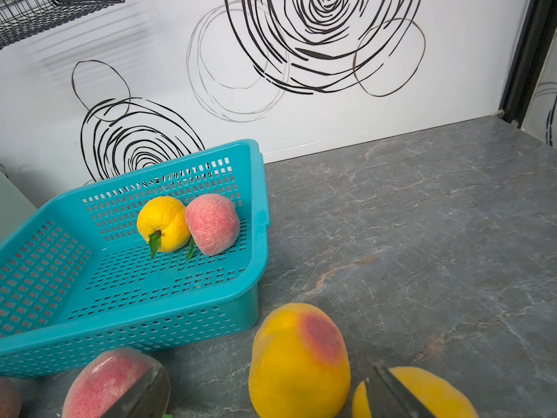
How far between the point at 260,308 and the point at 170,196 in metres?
0.231

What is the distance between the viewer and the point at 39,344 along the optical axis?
17.4 centimetres

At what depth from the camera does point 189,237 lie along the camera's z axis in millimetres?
363

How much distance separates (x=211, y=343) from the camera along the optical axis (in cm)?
25.5

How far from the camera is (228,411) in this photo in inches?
8.21

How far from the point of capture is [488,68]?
0.461 meters

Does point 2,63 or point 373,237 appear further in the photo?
point 2,63

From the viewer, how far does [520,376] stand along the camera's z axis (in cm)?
18.8

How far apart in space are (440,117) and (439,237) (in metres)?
0.324

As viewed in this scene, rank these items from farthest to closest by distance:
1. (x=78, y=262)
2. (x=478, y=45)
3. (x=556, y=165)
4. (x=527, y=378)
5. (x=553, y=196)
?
(x=478, y=45) > (x=78, y=262) > (x=556, y=165) > (x=553, y=196) > (x=527, y=378)

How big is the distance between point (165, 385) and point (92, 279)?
387 millimetres

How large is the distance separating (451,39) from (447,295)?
425 mm

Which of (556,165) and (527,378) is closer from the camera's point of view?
(527,378)

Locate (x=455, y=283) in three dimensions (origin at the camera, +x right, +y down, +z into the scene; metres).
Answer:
(0.172, 0.068, 0.249)

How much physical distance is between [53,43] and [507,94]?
2.841 ft

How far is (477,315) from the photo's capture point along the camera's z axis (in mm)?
224

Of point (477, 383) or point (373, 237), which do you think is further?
point (373, 237)

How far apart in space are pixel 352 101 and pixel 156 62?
0.393m

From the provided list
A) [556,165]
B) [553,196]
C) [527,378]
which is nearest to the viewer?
[527,378]

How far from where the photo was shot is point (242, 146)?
1.193 ft

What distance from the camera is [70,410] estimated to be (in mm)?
170

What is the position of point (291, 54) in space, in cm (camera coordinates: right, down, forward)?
(2.3, -26.8, 46.1)

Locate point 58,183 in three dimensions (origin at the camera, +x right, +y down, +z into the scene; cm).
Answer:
(-58.9, -6.3, 63.1)
